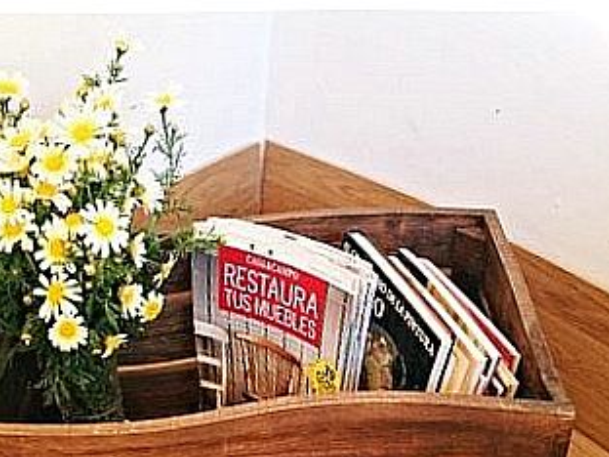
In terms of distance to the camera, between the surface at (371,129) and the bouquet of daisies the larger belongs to the surface at (371,129).
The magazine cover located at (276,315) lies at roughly 5.7 ft from the camera.
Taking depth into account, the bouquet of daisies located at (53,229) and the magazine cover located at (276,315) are 0.8 ft apart.
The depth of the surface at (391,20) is 6.3 ft.
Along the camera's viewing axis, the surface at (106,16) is 6.2 ft out.
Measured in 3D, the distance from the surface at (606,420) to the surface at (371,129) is 1.2 ft.
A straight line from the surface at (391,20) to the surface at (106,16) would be 0.9 ft long.
